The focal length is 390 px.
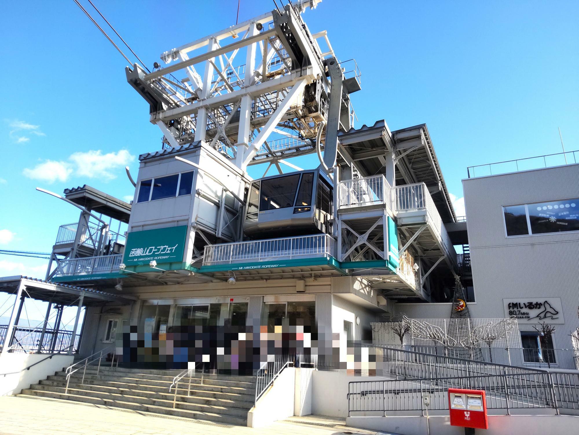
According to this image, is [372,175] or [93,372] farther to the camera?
[372,175]

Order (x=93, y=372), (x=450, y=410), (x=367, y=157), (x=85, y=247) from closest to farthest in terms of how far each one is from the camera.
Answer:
(x=450, y=410) < (x=93, y=372) < (x=367, y=157) < (x=85, y=247)

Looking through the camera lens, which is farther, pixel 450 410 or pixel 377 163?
pixel 377 163

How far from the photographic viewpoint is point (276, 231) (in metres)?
17.6

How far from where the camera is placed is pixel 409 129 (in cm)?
1802

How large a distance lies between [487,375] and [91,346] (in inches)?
765

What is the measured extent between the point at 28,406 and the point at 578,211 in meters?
23.1

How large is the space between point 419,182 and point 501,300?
856cm

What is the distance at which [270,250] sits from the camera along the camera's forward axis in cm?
1605

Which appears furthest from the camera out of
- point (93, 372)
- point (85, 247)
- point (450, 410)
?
point (85, 247)

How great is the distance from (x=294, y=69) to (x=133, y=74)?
33.7ft

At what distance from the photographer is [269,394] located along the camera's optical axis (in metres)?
11.4

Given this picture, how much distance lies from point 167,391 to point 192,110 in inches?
673

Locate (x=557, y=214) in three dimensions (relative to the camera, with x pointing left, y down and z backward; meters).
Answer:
(-12.54, -0.16, -18.27)

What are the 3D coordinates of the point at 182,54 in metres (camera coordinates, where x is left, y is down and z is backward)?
(7.35, -11.14, -26.75)

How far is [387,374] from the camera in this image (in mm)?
13352

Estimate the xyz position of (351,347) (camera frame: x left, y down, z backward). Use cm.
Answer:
(-241, 501, -1511)

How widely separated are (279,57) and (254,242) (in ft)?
41.9

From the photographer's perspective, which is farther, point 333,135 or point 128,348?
point 333,135

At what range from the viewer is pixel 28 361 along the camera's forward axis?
15742mm

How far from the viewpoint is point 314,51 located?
22.0m

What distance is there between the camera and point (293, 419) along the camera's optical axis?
12117 millimetres

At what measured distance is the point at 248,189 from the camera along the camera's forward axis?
70.8ft
